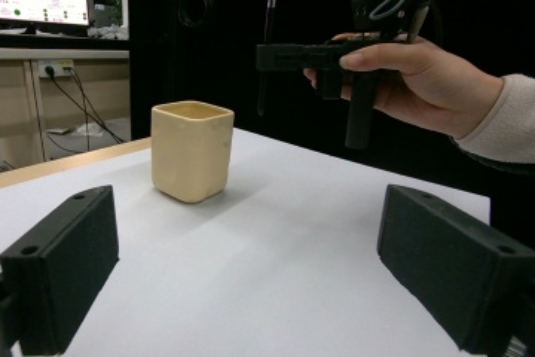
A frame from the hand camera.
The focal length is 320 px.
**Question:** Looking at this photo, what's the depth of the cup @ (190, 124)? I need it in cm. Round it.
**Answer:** 36 cm

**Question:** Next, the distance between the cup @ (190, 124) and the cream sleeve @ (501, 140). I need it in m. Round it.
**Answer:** 0.30 m

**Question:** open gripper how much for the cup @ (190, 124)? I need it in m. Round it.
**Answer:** 0.10 m

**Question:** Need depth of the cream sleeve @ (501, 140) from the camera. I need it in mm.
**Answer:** 289 mm

